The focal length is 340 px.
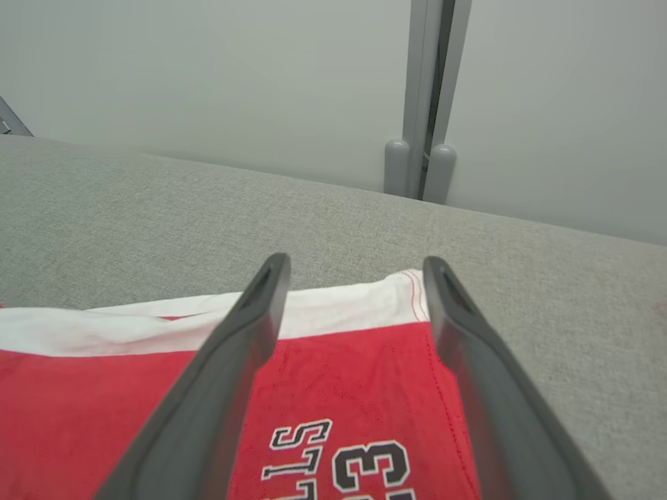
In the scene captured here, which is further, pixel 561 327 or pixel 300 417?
pixel 561 327

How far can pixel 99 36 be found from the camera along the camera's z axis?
1.897 feet

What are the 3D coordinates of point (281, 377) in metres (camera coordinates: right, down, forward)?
(-0.025, 0.061, 0.167)

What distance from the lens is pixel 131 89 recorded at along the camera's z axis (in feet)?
2.124

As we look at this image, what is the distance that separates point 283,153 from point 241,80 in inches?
5.29

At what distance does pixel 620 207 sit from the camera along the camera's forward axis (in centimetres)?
46.6

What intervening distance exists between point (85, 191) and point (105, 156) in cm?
6.5

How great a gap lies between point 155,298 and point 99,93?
0.676 m

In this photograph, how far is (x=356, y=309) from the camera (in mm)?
180

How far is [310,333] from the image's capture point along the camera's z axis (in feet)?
0.580

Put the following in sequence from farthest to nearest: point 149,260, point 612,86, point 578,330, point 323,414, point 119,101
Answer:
point 119,101, point 612,86, point 149,260, point 578,330, point 323,414

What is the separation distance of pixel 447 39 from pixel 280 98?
0.861ft

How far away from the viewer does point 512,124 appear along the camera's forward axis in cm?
44.4

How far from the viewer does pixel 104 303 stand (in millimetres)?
218

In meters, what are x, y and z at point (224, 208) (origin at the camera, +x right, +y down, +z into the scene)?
(-0.087, -0.033, 0.280)

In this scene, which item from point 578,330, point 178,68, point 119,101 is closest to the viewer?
point 578,330

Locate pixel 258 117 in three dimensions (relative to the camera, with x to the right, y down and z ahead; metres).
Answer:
(-0.126, -0.224, 0.584)

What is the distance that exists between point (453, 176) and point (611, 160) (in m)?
0.213

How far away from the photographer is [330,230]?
254mm

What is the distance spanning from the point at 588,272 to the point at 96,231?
13.89 inches

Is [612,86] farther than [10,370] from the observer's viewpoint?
Yes

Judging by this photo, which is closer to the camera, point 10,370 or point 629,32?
point 10,370

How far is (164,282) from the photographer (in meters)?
0.226
